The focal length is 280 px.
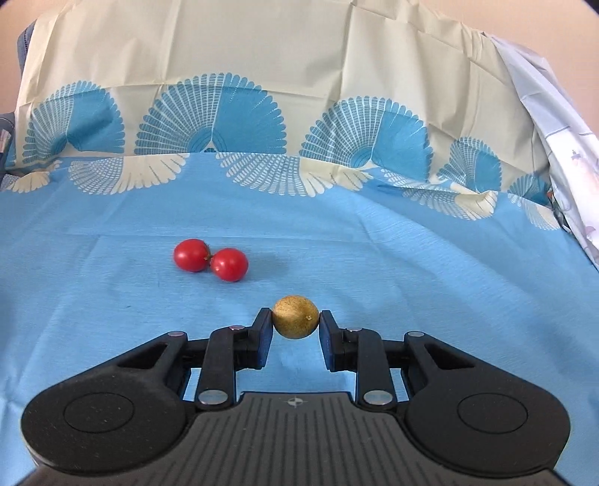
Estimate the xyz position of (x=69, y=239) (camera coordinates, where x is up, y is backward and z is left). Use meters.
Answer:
(0.013, -0.247, 0.264)

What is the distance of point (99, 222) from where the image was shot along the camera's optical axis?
28.3 cm

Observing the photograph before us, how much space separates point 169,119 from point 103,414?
1.620ft

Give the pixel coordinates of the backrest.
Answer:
(262, 56)

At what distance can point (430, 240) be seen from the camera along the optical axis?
296mm

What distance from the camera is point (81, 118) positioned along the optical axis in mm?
365

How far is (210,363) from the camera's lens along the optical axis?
0.07m

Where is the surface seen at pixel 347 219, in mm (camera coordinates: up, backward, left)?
(40, -352, -64)

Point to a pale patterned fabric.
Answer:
[562,150]

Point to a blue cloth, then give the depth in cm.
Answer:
(412, 269), 28.1 cm

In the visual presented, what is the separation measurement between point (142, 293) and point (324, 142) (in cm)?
40.3

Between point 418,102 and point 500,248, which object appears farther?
point 418,102

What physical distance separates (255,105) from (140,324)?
1.331ft

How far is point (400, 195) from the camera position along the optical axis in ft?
1.48

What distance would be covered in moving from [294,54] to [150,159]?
1.030ft

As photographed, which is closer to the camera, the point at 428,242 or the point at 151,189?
the point at 428,242

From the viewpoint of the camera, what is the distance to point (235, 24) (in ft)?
1.21

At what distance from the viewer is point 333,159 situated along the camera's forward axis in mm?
496

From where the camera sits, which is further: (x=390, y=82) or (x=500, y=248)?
(x=390, y=82)

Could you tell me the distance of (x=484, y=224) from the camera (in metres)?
0.41
